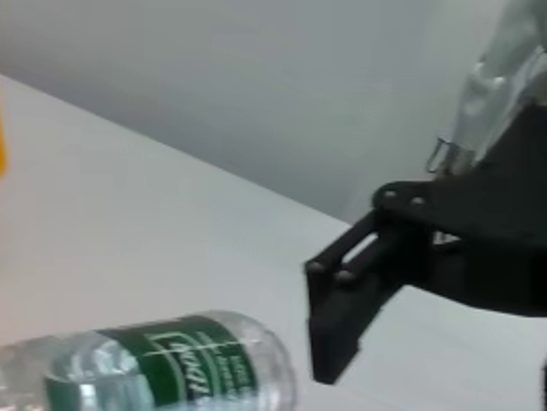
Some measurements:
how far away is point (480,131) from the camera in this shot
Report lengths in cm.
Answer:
Depth: 249.1 cm.
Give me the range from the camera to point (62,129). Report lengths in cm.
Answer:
The camera is 76.3 cm from point (62,129).
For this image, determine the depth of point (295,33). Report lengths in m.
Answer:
It's roughly 0.821 m from the lens.
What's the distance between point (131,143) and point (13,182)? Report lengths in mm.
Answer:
It's about 137 mm.
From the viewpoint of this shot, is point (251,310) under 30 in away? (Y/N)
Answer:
Y.
